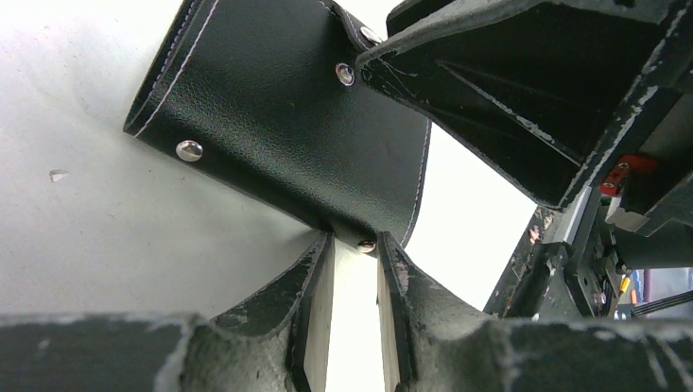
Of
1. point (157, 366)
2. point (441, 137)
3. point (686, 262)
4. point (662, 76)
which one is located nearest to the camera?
point (157, 366)

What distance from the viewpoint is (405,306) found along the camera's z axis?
0.267 feet

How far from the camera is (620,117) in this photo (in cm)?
8.1

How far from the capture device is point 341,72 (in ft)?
0.488

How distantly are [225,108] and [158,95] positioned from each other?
1.8 centimetres

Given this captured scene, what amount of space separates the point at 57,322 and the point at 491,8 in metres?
0.092

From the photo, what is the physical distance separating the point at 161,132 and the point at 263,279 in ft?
0.182

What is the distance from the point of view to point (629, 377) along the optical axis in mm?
30

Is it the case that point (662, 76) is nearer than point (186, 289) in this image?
Yes

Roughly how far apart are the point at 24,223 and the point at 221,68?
0.205 feet

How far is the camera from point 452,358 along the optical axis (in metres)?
0.043

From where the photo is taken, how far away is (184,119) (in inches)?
4.40

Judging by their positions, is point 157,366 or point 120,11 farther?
point 120,11

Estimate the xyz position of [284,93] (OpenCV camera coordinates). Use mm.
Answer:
(-20, -33, 133)

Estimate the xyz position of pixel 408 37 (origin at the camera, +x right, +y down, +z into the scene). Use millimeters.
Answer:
(18, -45, 113)

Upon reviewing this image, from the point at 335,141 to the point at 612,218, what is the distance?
0.288 feet

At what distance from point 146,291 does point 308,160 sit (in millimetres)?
61

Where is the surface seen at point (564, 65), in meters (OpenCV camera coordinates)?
(0.050, -0.030, 0.091)

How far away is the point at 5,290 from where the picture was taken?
93 millimetres

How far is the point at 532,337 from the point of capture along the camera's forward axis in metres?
0.032

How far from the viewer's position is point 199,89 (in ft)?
0.376

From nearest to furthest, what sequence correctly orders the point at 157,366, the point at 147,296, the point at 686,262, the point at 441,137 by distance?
the point at 157,366
the point at 147,296
the point at 441,137
the point at 686,262

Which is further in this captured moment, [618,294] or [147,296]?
[618,294]
